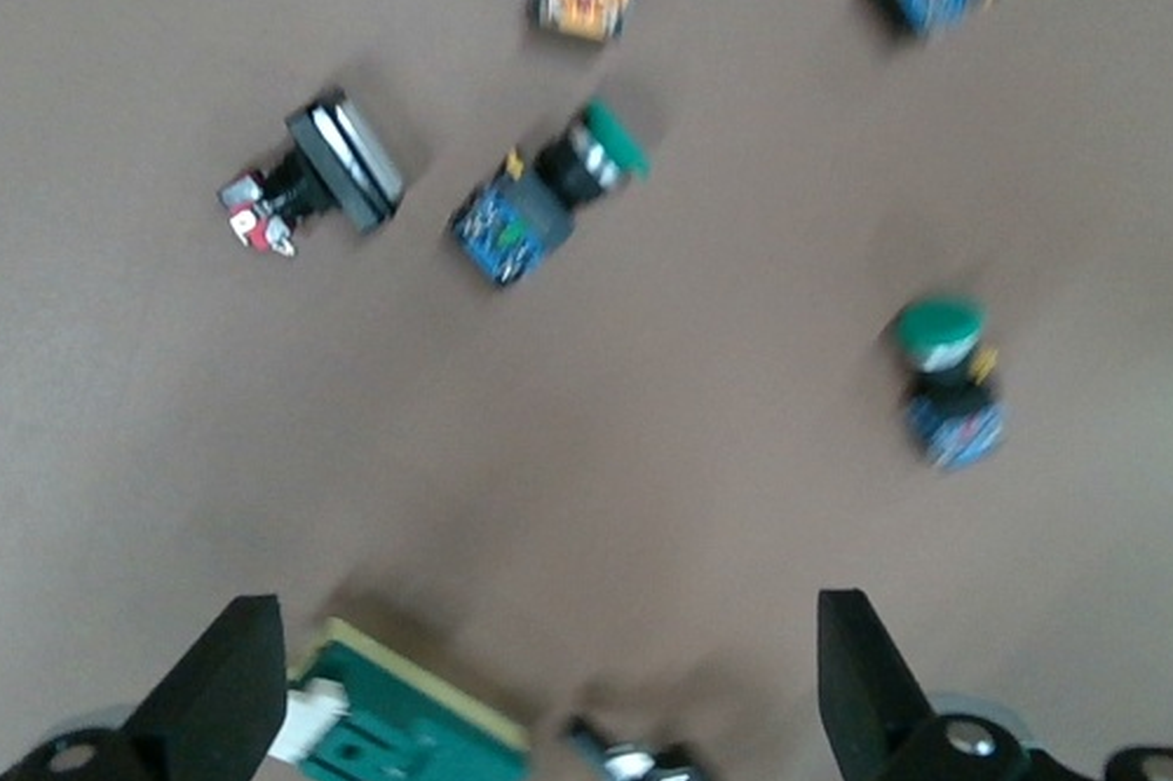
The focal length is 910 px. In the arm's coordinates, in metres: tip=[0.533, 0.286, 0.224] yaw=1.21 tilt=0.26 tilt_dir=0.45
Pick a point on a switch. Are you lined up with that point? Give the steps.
Switch: pixel (407, 744)
Going straight down, the gripper lands at: (475, 265)
Gap right in the image ≈ -0.043 m
Gap up in the image ≈ -0.209 m
Image right, in the arm's axes = (cos(yaw), sin(yaw)) = (cos(1.21), sin(1.21)) = (0.353, 0.936)
Image up, in the arm's axes = (-sin(yaw), cos(yaw)) = (-0.936, 0.353)
Move = gap right * image right + gap up * image up = -0.043 * (0.353, 0.936) + (-0.209) * (-0.936, 0.353) = (0.180, -0.114) m
New position = tip + move = (0.533, 0.286) + (0.180, -0.114) = (0.713, 0.172) m
Distance to move = sqrt(0.180^2 + (-0.114)^2) = 0.213 m
Lined up (within 0.02 m)? 0.213 >= 0.02, so no
